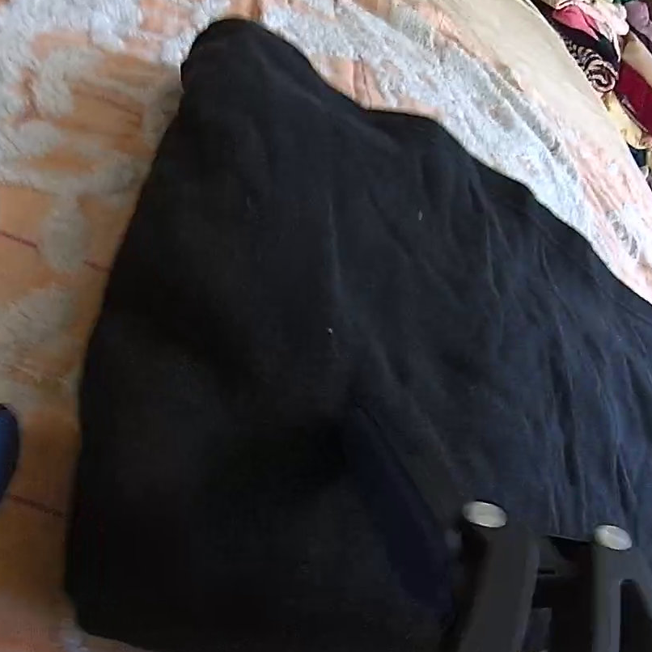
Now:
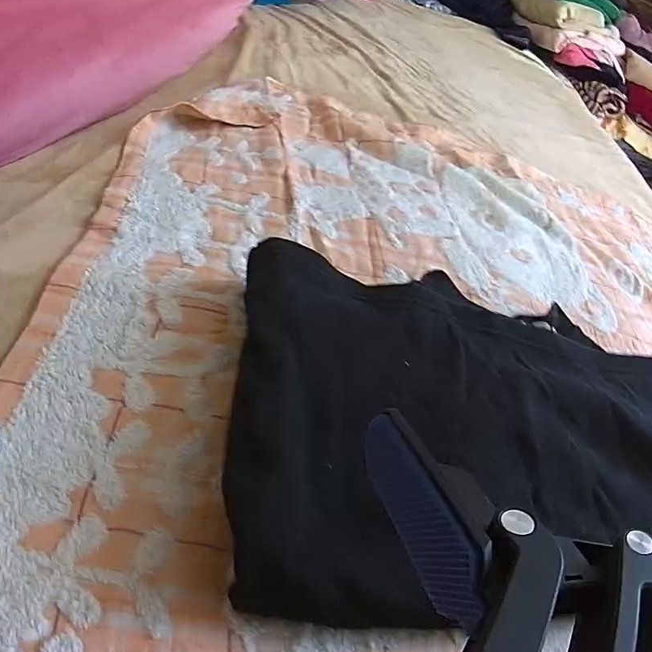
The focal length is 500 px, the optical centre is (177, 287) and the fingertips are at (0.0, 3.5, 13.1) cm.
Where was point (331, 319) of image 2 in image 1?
[320, 121]
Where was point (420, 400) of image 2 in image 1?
[441, 274]
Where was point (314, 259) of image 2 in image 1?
[294, 56]
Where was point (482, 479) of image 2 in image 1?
[515, 409]
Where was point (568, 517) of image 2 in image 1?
[594, 488]
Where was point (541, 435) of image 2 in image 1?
[572, 370]
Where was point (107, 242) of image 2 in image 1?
out of view
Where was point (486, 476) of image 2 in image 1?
[520, 405]
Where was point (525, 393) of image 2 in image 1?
[553, 310]
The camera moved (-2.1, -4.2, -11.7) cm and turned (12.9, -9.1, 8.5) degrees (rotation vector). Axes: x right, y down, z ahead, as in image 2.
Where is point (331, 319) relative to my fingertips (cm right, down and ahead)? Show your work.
In image 1: (320, 121)
Lens distortion: too large to triangulate
Estimated depth ~ 27.7 cm
Right of the camera ~ 8.8 cm
Down from the camera ~ 1.8 cm
Offset = (right, down, depth) - fingertips = (8.8, 1.8, 27.7) - (0.0, 3.5, 13.1) = (8.8, -1.7, 14.6) cm
Is that point where the fingertips would close? no
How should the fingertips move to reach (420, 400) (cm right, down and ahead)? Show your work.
In image 1: (441, 274)
Lens distortion: significant, but it mostly cancels in the depth
Without the rotation = (441, 274) rotated by (-12.9, 9.1, -8.5) degrees = (560, 342)
Shift in x = 560 - 420 = 140 px
Pixels from centre = 560 - 177 = 383 px
Depth = (focal length * move right - pixels from centre * move ahead) / shift = (500 * (-2.1) - 383 * (-11.7)) / 140 = (-1050 - (-4481.1)) / 140 = 3431.1 / 140 = 24.5 cm
Right of the camera ~ 13.3 cm
Down from the camera ~ 6.2 cm
Offset = (right, down, depth) - fingertips = (13.3, 6.2, 24.5) - (0.0, 3.5, 13.1) = (13.3, 2.7, 11.4) cm
Is that point where the fingertips would close? no
